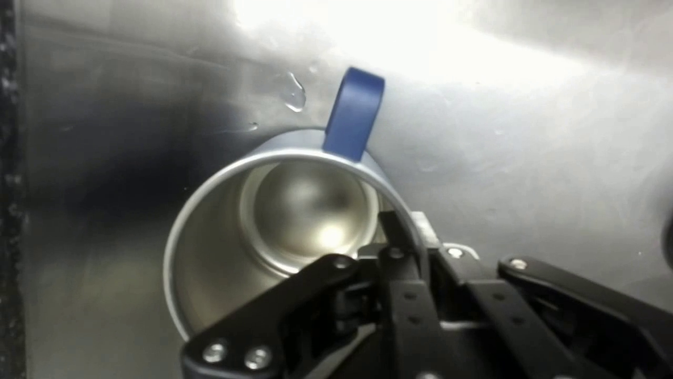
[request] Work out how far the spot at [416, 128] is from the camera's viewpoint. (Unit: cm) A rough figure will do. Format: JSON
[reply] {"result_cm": 21}
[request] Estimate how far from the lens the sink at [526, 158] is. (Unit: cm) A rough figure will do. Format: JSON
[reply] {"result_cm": 20}
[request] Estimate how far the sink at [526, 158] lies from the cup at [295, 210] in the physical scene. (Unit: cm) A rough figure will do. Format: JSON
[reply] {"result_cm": 13}
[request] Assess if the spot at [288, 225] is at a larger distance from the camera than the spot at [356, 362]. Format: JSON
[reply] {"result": true}
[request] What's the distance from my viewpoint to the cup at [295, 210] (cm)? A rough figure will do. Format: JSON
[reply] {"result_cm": 21}
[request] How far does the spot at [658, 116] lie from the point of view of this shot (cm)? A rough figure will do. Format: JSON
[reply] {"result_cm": 19}
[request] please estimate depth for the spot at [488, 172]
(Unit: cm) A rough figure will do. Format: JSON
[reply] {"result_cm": 21}
